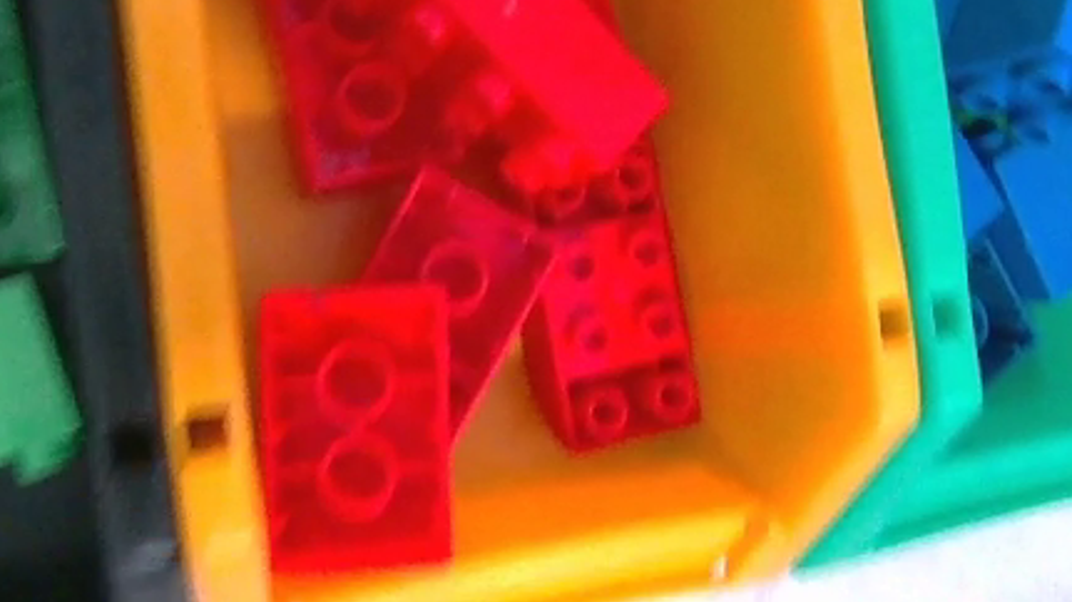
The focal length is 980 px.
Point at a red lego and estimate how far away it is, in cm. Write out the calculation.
Position in the image: (349, 354)
Opposite edges: (351, 287), (357, 568)
Size in pixels = √((357 − 351)² + (568 − 287)²) = 281 px
True size ≈ 5.0 cm
Depth = focal length × true size ÷ size in pixels = 980 × 5.0 ÷ 281 = 17.4 cm
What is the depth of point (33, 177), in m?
0.179
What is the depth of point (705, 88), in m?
0.200
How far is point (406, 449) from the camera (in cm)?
17.5
